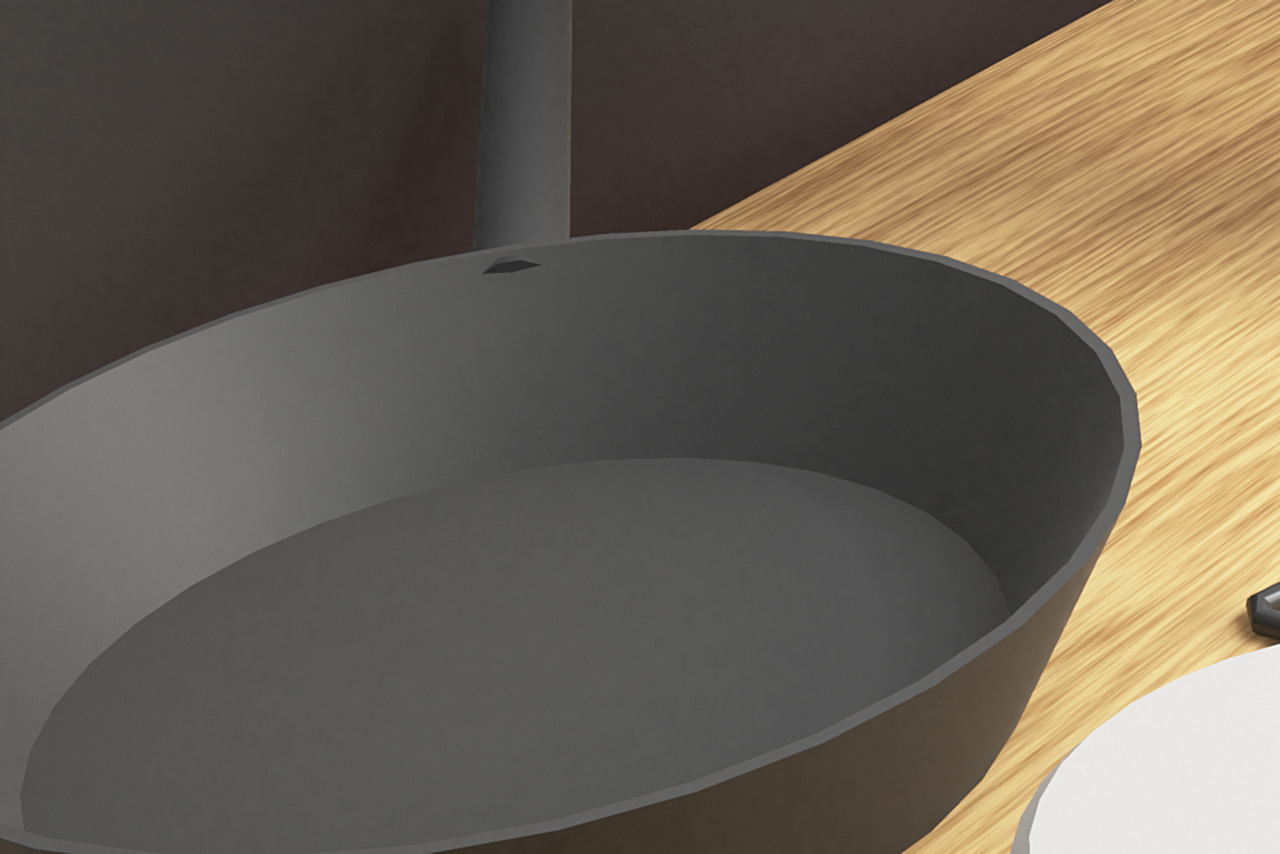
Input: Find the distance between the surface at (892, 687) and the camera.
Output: Looks like 535 millimeters.
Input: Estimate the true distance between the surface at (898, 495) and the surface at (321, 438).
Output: I'd say 126 millimeters.
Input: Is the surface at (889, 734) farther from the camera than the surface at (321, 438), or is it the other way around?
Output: The surface at (321, 438), by depth.
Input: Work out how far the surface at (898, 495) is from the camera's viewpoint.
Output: It's about 601 millimeters away.
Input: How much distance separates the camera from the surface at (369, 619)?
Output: Estimated at 592 millimeters.
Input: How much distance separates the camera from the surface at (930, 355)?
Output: Looks like 600 millimeters.
